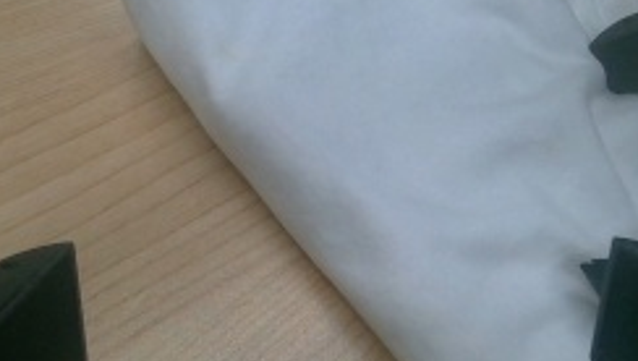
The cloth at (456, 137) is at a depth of 157 mm.
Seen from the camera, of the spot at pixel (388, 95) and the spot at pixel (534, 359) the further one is the spot at pixel (388, 95).
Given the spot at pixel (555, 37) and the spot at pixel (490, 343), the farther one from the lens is the spot at pixel (555, 37).
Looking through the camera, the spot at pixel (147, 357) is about 127 mm away.
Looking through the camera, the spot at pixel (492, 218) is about 136 mm away.
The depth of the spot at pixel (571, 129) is 168 mm.
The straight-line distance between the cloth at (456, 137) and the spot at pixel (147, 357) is 98 mm.
